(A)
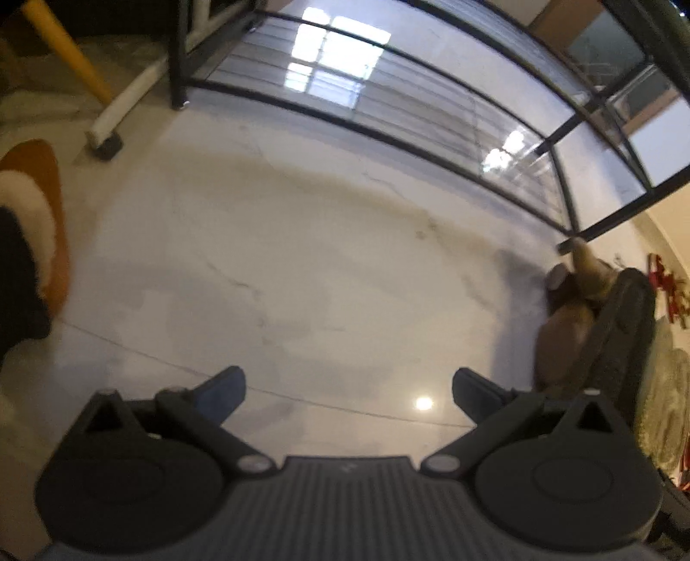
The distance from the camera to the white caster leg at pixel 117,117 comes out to 0.306 metres.
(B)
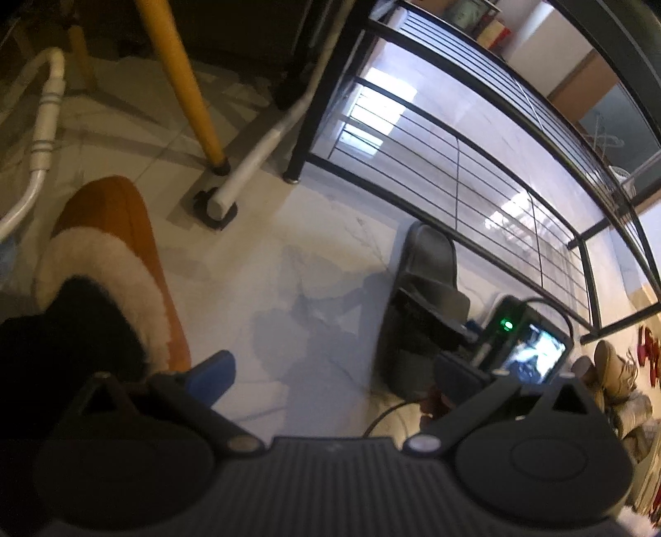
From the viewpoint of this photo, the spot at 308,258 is 0.389 metres away.
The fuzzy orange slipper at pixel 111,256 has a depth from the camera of 0.194 metres.
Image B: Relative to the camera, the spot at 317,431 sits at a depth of 0.309 metres.
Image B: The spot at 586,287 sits 0.643 metres from the camera.
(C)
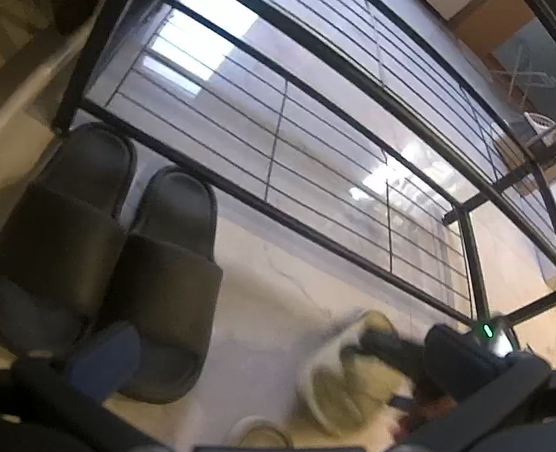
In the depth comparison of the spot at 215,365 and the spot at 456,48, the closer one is the spot at 215,365.
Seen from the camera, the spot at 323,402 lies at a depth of 0.467 metres.
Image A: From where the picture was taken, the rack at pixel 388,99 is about 0.495 metres away.
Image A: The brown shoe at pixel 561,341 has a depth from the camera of 0.401 metres.
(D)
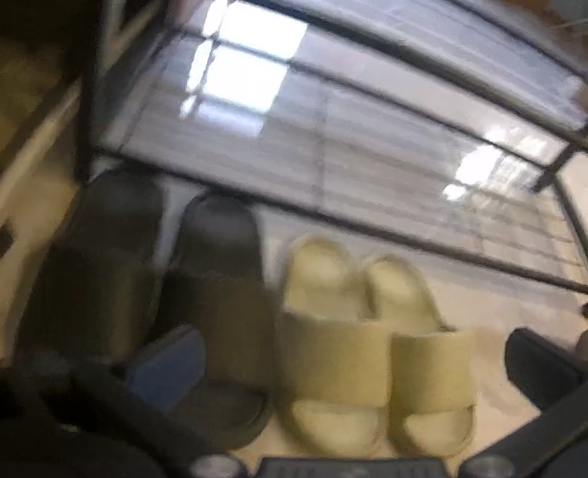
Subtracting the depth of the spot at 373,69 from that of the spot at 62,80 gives -0.347 metres.
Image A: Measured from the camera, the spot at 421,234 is 0.433 metres away.
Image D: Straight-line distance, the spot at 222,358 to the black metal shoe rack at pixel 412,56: 0.293 metres.
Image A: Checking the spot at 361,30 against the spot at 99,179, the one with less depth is the spot at 99,179.
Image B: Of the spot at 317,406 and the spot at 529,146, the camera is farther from the spot at 529,146.
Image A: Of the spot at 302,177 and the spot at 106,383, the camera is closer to the spot at 106,383.
